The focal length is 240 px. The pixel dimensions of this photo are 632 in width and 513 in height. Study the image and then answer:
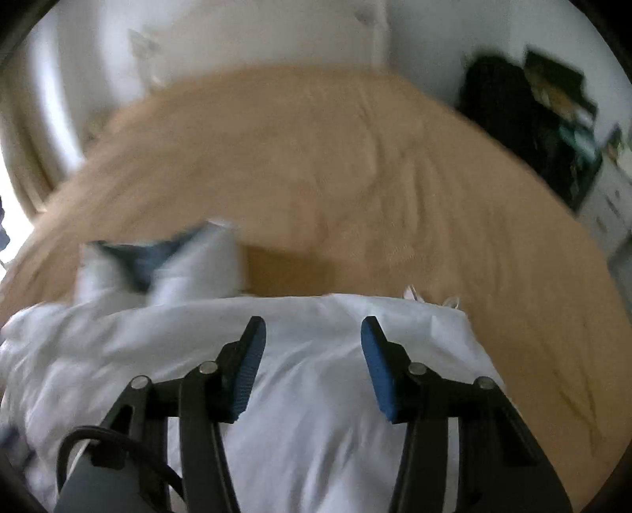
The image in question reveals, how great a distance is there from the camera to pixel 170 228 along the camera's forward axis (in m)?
0.30

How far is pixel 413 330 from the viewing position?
0.18m

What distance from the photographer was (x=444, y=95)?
105.8 centimetres

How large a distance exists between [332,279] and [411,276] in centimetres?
8.7

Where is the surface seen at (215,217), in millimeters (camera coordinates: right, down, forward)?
(-135, -56, 311)

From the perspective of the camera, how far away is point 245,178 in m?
0.36

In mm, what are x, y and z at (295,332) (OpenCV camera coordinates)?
(-15, 64, 201)

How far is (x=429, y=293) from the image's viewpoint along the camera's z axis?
0.23 metres

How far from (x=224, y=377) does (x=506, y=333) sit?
274 mm

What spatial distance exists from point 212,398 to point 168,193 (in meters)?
0.39

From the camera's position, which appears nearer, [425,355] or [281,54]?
[425,355]

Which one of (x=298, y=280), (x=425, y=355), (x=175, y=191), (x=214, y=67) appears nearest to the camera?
(x=425, y=355)

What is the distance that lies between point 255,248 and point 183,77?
1324mm

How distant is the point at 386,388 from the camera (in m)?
0.07

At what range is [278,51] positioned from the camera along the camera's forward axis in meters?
0.91

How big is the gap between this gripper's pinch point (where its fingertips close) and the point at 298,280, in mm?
123

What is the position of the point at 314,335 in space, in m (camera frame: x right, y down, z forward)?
(0.001, 0.067, 0.201)

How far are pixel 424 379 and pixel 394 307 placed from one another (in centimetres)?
13.8

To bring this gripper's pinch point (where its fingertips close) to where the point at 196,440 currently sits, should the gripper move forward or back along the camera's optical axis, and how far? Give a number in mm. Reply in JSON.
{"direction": "back", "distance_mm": 88}

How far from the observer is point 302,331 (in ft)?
0.66

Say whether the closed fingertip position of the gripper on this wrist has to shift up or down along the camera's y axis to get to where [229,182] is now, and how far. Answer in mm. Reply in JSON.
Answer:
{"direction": "up", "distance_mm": 155}

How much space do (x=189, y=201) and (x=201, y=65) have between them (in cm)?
116.3

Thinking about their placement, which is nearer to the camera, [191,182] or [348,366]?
[348,366]

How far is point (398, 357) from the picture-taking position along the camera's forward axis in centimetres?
7.9

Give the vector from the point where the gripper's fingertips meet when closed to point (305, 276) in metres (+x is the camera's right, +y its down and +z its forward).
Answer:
(-0.009, -0.017, 0.124)

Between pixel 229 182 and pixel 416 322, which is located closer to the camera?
pixel 416 322

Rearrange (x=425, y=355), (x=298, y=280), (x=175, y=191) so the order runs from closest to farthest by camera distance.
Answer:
(x=425, y=355) < (x=298, y=280) < (x=175, y=191)
